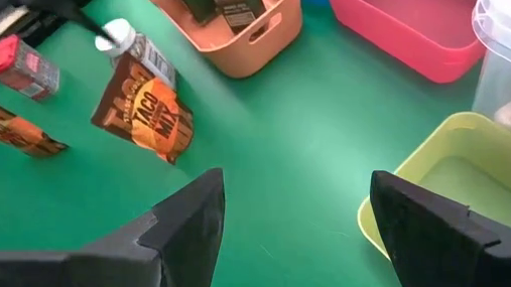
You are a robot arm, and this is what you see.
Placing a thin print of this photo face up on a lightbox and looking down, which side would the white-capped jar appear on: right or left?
left

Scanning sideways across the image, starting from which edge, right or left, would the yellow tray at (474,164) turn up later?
left

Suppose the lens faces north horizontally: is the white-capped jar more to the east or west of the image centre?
west

